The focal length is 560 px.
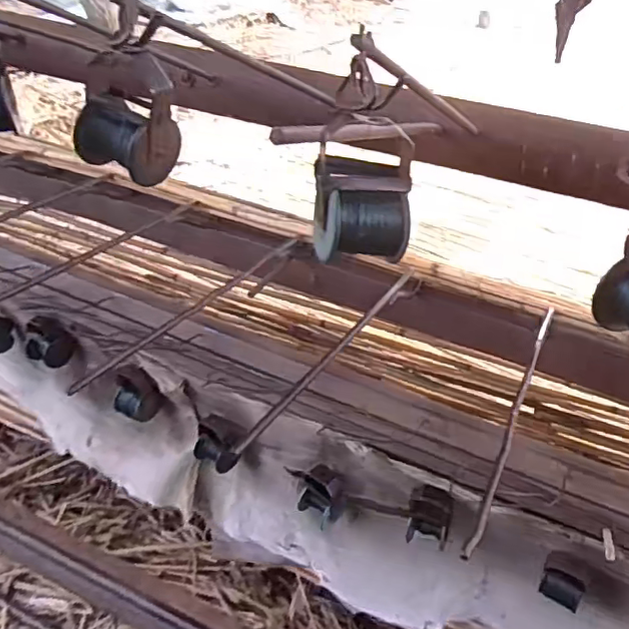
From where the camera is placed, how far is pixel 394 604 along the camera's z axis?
802 mm

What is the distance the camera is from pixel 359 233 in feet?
0.959

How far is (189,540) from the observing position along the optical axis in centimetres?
132.5

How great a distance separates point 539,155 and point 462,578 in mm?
556

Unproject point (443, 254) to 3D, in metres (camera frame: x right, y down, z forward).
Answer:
(0.536, -0.248, 2.176)

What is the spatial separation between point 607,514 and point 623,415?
283 mm

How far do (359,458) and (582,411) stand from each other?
0.360 meters

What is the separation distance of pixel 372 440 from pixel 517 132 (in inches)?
14.68

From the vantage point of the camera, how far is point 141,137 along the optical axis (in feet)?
1.198

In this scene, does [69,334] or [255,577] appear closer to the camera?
[69,334]

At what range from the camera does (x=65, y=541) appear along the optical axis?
1.334 m

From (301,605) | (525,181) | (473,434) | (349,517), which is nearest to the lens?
(525,181)

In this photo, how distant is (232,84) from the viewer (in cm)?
66.9

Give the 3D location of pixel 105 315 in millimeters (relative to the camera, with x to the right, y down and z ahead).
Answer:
(-275, -9, 862)

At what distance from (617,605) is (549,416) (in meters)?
0.266

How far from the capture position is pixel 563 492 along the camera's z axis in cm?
53.6

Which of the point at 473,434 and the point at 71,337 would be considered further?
the point at 71,337

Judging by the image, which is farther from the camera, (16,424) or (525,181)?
(16,424)

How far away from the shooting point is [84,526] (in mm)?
1375

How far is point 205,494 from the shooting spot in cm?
94.5

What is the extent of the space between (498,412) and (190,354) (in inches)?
18.03

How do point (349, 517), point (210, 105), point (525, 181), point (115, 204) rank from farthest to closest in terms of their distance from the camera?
point (115, 204) > point (349, 517) > point (210, 105) > point (525, 181)

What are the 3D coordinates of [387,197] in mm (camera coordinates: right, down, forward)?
(42, -65, 297)
